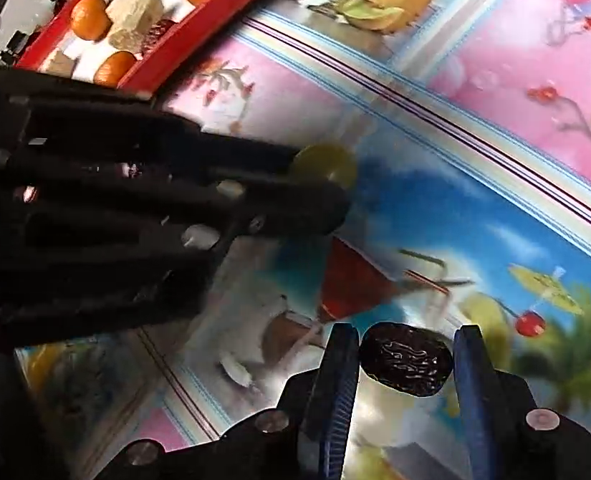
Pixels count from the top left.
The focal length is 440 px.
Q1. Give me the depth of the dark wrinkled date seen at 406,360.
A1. Roughly 4.6 in from the viewpoint.

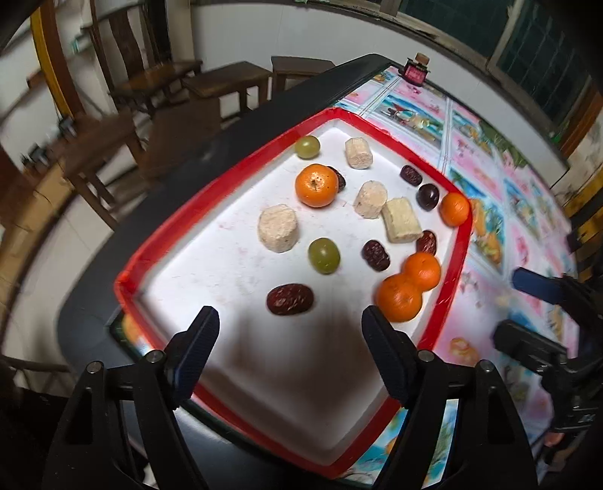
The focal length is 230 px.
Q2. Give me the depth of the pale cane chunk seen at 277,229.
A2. Roughly 6.6 in from the viewpoint.

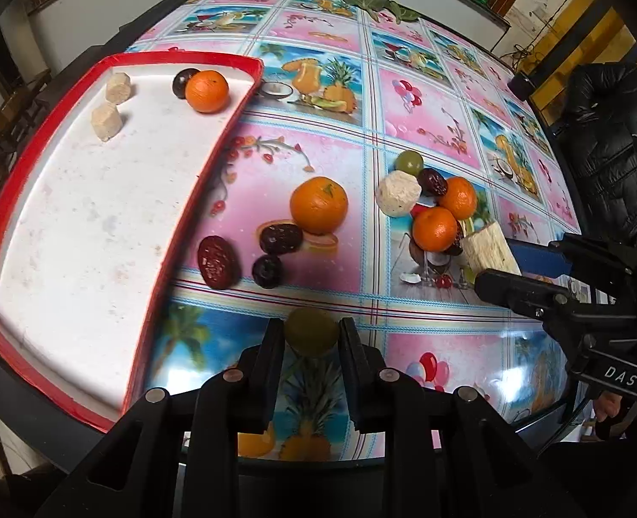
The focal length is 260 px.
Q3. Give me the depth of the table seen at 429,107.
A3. Roughly 10.0 in from the viewpoint.

